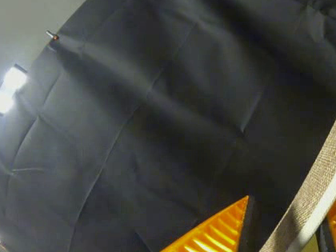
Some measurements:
1. Estimate the camera's range to the spot at (150, 22).
0.984 metres.
2. Estimate the camera's range to the spot at (157, 134).
0.898 metres.
3. Estimate the camera's range to the spot at (175, 187).
0.860 metres.
4. Estimate the camera's range to the spot at (170, 115).
0.899 metres.
5. Estimate the camera's range to the spot at (126, 16).
1.015 metres.
6. Estimate the camera's range to the spot at (126, 242).
0.866 metres.
7. How much distance separates the camera from the spot at (295, 78)?
0.828 metres.
8. Find the distance between the spot at (126, 16) and the spot at (175, 187).
0.777 metres.
